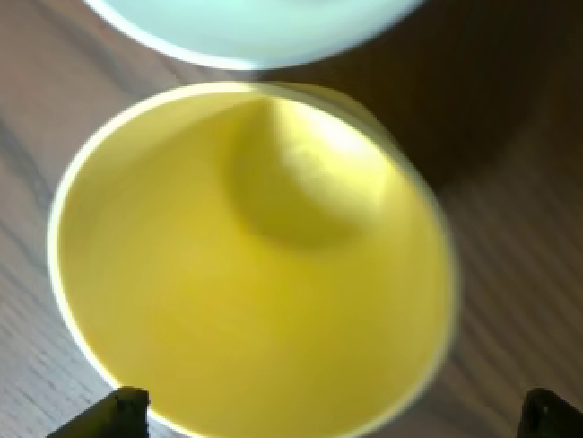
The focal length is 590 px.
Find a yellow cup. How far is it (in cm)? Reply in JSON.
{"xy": [253, 270], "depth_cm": 17.5}
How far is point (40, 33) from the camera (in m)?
0.183
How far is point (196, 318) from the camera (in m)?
0.147
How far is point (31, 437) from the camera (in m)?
0.237
